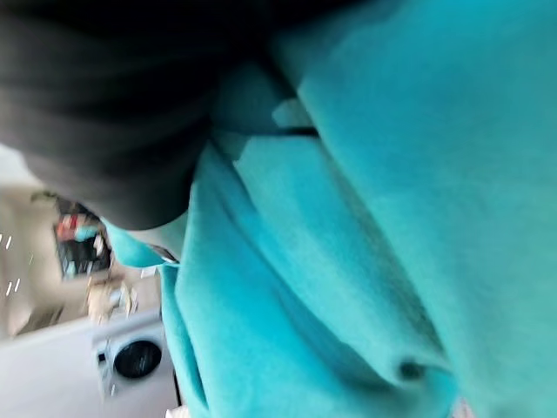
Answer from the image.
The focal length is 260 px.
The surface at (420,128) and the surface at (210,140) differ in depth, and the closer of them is the surface at (420,128).
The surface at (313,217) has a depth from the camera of 2.6 inches.
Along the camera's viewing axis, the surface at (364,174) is 2.3 inches out.
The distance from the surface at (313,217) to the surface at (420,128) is 1.1 inches.
